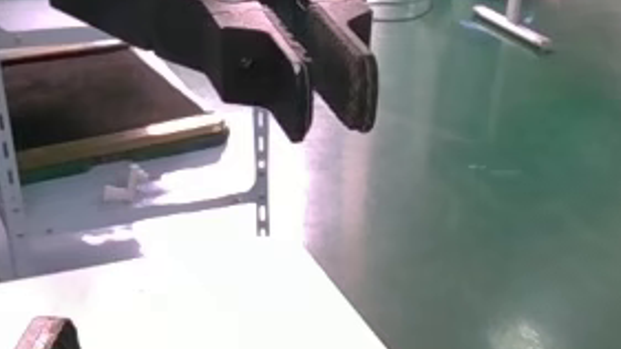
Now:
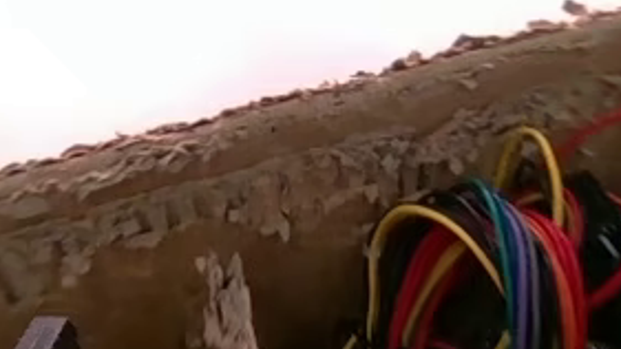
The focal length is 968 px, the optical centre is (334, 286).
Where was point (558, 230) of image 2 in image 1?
out of view
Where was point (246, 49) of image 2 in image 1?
out of view
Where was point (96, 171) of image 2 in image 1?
out of view
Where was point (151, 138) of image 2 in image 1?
out of view
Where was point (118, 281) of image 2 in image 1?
out of view
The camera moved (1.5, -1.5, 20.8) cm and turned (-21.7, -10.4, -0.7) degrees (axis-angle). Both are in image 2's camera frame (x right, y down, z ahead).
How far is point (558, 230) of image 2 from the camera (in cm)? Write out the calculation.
Match in image 1: out of view, so can't triangulate
Depth ≈ 23.2 cm
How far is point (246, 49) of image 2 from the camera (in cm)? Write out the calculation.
Match in image 1: out of view, so can't triangulate
Depth ≈ 66.5 cm
